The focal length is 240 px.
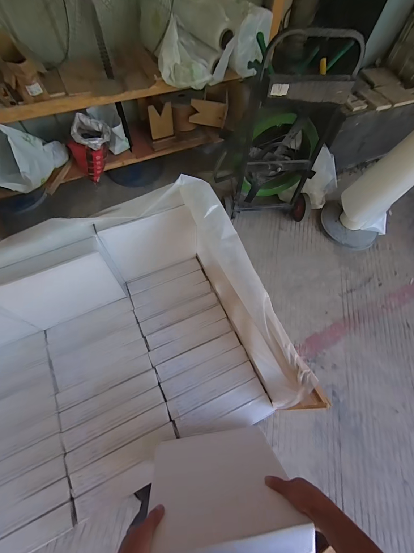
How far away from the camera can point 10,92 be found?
116.8cm

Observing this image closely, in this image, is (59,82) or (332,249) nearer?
(59,82)

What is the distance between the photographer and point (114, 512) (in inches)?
41.46

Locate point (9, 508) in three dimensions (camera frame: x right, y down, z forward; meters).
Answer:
(-0.555, 0.650, 0.684)

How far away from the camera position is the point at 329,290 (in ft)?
5.17

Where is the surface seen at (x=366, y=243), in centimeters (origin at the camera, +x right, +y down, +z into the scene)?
(113.5, -23.1, 172.1)

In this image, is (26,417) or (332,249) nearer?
(26,417)

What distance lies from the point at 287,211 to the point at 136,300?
4.381 feet

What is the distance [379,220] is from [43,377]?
2.22 metres

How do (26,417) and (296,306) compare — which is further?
(296,306)

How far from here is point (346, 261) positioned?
169.7 centimetres

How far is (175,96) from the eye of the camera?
1649 mm

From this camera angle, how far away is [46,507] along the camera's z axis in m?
0.69

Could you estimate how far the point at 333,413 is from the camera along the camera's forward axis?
1.27 metres

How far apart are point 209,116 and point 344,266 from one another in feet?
4.68

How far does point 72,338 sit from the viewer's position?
0.92 meters

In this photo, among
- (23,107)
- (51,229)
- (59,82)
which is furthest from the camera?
(59,82)

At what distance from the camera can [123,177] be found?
1889mm

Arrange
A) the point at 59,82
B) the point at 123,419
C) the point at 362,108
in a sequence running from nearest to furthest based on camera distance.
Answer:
the point at 123,419
the point at 59,82
the point at 362,108

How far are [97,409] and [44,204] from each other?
158.9cm

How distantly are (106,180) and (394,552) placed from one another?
256.5cm

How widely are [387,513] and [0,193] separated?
265.5 cm

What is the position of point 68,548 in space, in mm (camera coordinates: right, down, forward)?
(-570, 1122, 1006)
